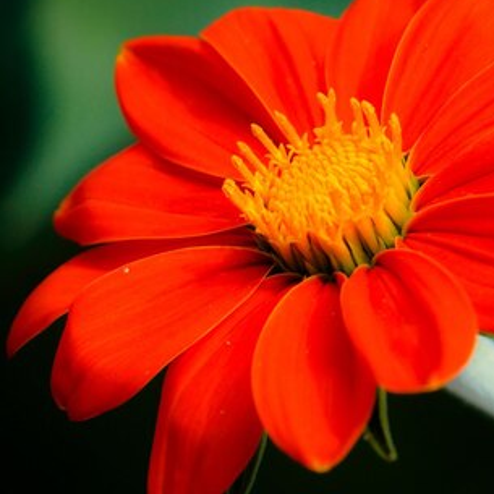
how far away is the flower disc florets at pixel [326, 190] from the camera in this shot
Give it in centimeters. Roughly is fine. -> The flower disc florets at pixel [326, 190] sits about 18 cm away.
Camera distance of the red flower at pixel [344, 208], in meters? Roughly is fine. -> 0.17 m from the camera.
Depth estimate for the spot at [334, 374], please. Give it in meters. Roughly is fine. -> Somewhere near 0.16 m.
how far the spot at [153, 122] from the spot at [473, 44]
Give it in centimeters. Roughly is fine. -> Best guess: 4 cm.
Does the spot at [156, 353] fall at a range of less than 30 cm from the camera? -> yes
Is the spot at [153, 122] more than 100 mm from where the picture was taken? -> yes
